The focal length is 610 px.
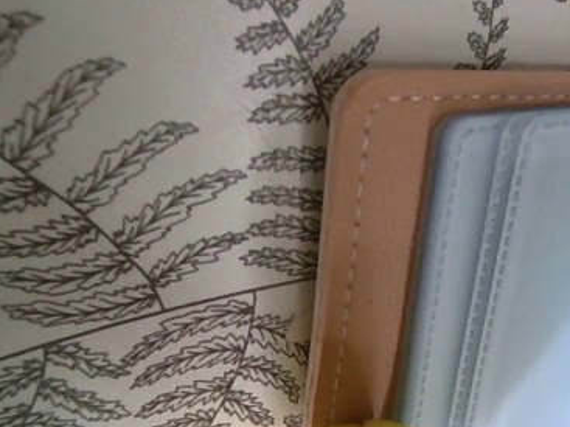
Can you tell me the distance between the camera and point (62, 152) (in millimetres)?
62

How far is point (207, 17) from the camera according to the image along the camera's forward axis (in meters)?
0.06

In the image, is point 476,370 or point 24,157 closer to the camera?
point 24,157

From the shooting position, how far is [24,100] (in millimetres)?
59

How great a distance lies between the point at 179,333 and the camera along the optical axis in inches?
2.96

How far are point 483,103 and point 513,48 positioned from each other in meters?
0.01

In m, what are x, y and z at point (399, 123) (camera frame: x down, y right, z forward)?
(-0.011, 0.014, 0.072)

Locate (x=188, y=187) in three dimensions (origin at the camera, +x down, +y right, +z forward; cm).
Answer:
(-0.3, -1.1, 6.9)

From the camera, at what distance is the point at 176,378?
0.254 ft

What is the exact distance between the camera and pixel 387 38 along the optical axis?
73 mm

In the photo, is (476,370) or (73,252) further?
(476,370)

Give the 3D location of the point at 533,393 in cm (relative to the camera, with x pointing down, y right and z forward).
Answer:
(3.0, 4.1, 9.6)

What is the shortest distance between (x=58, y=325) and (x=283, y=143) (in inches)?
1.26

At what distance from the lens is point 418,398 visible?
8.6 centimetres

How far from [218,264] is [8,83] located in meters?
0.03

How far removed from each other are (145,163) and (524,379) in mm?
68

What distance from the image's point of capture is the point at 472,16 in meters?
0.08

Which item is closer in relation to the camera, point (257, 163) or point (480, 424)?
point (257, 163)

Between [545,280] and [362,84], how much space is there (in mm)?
44

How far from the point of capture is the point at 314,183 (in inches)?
2.98
